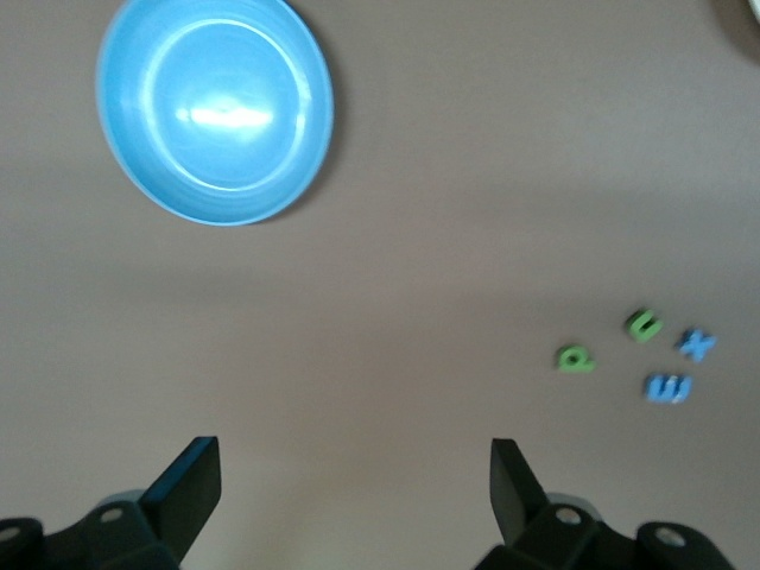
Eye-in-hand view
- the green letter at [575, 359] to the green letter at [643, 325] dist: 7 cm
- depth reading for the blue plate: 40 cm
